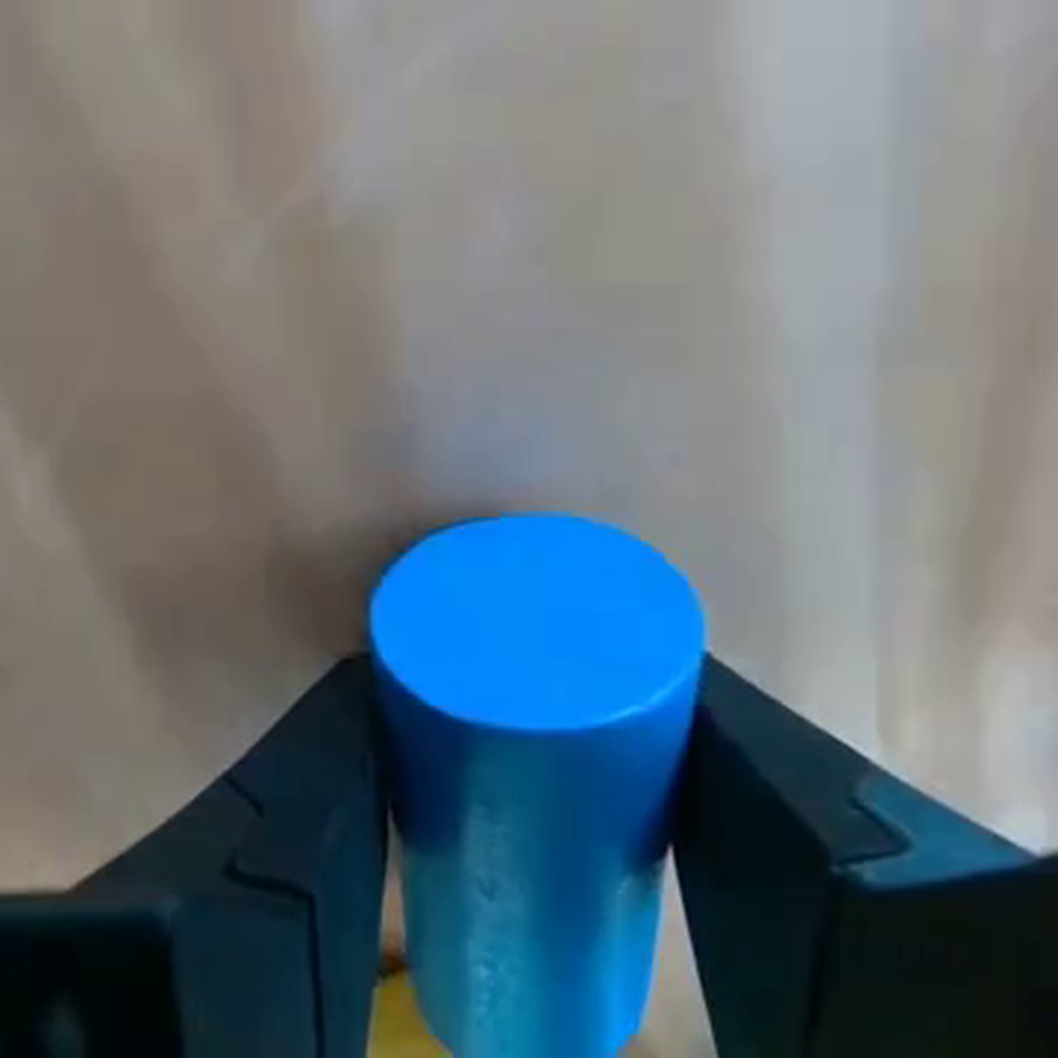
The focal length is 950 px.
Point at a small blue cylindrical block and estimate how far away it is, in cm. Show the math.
Pixel: (539, 627)
Endpoints: (392, 786), (671, 786)
Span in pixels = 671 - 392 = 279 px
True span: about 2.5 cm
Depth = focal length * true span / span in pixels = 950 * 2.5 / 279 = 8.5 cm
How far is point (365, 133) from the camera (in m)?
0.082
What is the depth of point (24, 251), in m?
0.083
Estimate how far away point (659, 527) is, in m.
0.111
